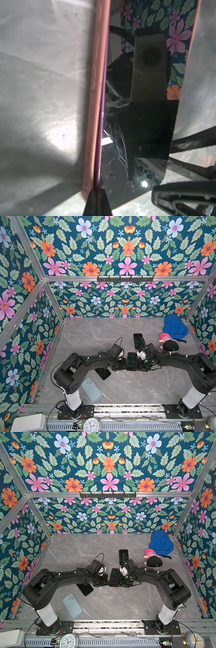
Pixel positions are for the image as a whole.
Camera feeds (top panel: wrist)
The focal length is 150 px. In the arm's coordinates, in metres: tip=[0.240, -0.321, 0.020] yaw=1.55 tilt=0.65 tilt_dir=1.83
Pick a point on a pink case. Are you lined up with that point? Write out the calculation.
Pink case: pixel (95, 94)
Where the gripper would land, going straight down: (87, 187)
Offset right in the image ≈ 0.002 m
Offset up in the image ≈ 0.062 m
Image right, in the arm's axes = (cos(yaw), sin(yaw)) = (cos(1.55), sin(1.55)) = (0.021, 1.000)
Image up, in the arm's axes = (-sin(yaw), cos(yaw)) = (-1.000, 0.021)
Move = offset right * image right + offset up * image up = 0.002 * (0.021, 1.000) + 0.062 * (-1.000, 0.021) = (-0.062, 0.003) m
New position = tip + move = (0.240, -0.321) + (-0.062, 0.003) = (0.178, -0.318) m
Length of the move = sqrt((-0.062)^2 + 0.003^2) = 0.062 m
Lined up (within 0.02 m)? 0.062 >= 0.02, so no
